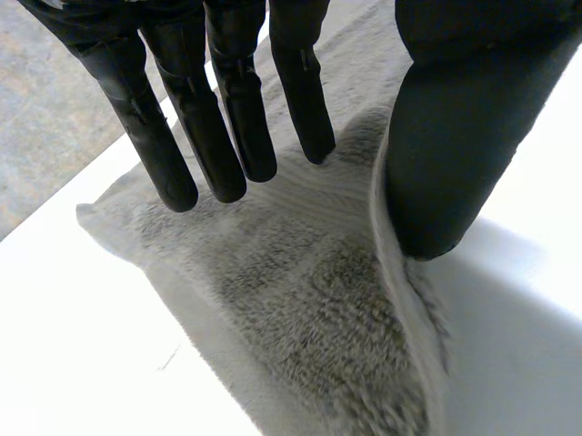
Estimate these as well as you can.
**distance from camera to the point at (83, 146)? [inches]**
About 24.0 inches.

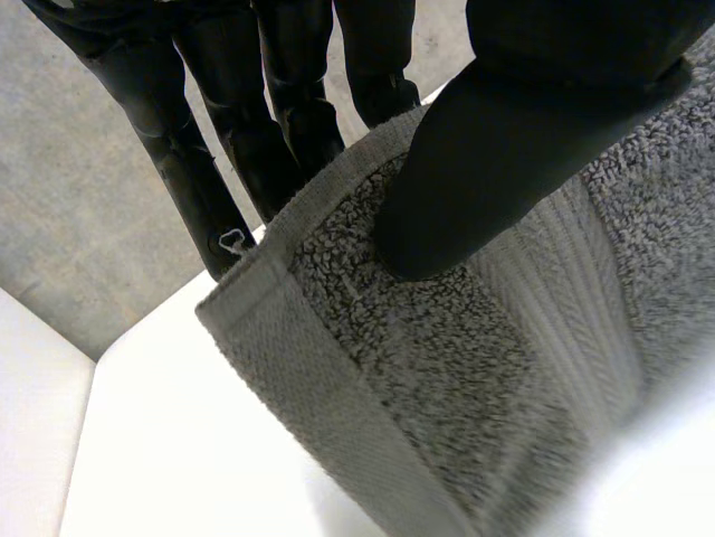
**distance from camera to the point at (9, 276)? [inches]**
About 24.4 inches.

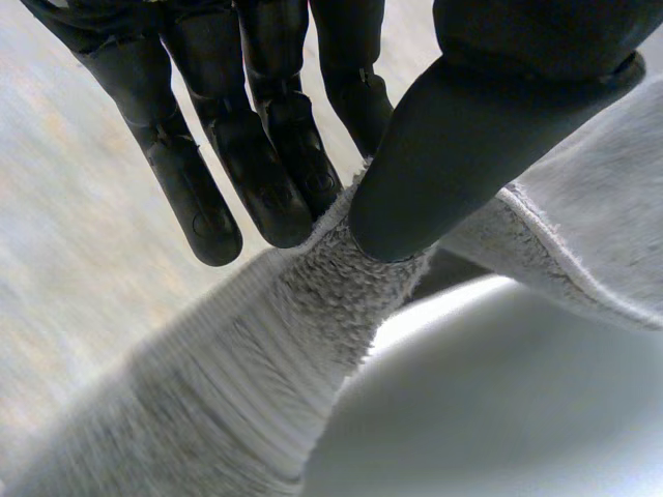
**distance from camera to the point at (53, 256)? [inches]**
About 21.2 inches.

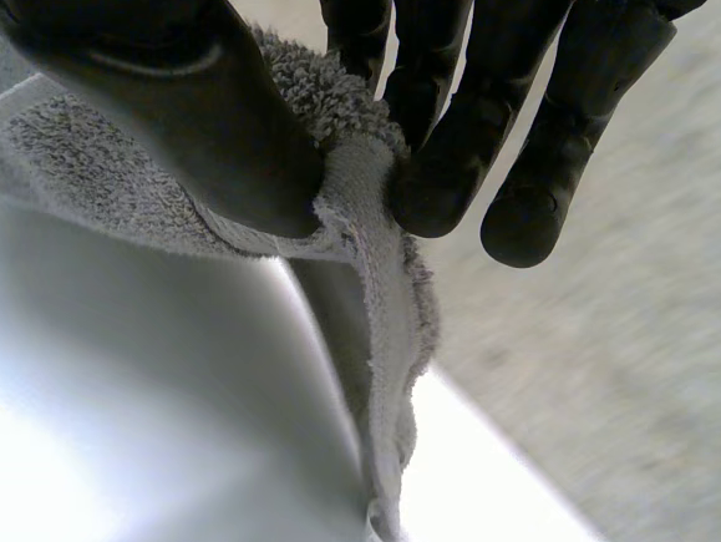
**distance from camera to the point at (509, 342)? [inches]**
About 24.3 inches.

